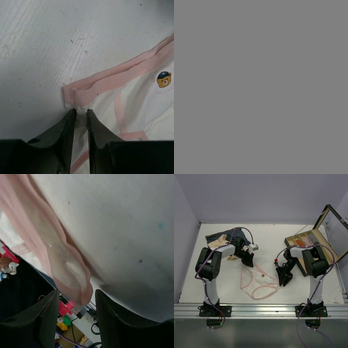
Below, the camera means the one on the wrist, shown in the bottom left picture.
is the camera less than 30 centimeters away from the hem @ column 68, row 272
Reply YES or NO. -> YES
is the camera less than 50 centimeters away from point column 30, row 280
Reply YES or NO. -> NO
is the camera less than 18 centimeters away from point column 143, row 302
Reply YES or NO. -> YES
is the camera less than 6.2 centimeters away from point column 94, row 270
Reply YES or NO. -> NO
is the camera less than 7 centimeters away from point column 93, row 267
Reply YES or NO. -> NO
